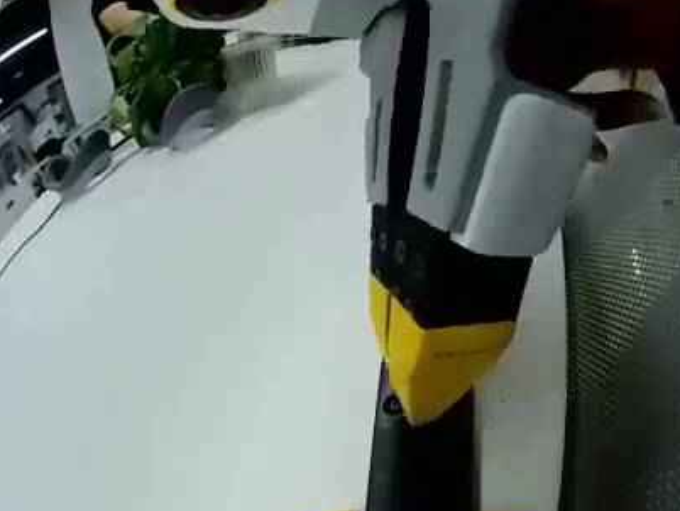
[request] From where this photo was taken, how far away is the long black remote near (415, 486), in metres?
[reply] 0.093 m
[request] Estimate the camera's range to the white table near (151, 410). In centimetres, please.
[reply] 16.7 cm
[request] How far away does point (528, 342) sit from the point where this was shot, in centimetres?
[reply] 15.0 cm
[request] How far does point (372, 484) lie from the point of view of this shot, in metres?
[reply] 0.100 m
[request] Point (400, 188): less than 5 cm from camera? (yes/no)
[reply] no
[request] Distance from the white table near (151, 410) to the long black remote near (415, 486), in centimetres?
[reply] 15.1 cm
